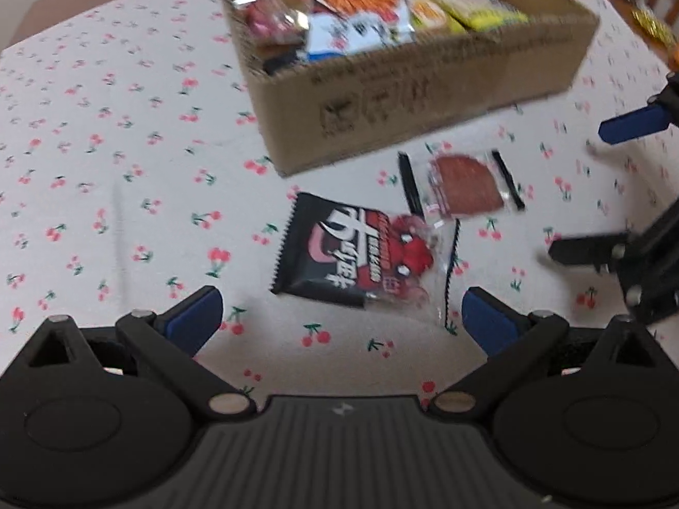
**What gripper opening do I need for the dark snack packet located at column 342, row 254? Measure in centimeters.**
About 5.0 cm across.

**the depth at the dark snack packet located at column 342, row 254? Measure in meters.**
0.184 m.

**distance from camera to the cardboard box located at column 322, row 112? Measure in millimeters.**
192 mm.

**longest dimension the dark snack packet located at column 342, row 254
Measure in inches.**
Estimated 3.5 in.

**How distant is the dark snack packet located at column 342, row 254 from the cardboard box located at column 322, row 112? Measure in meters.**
Looks like 0.072 m.

